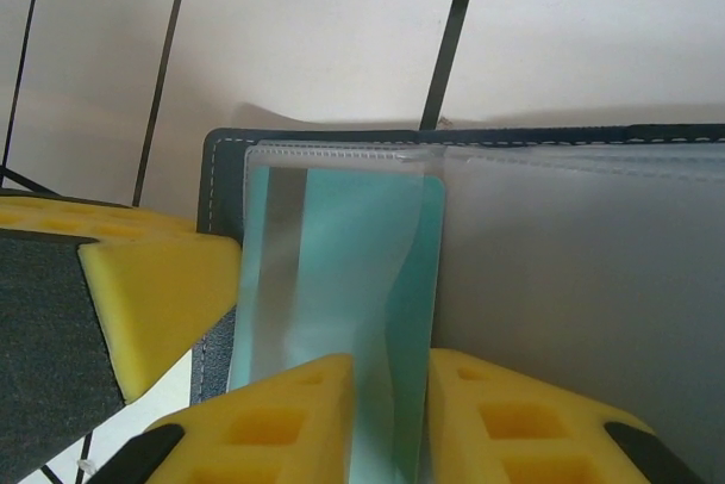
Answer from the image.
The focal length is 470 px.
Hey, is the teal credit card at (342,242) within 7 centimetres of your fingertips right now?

yes

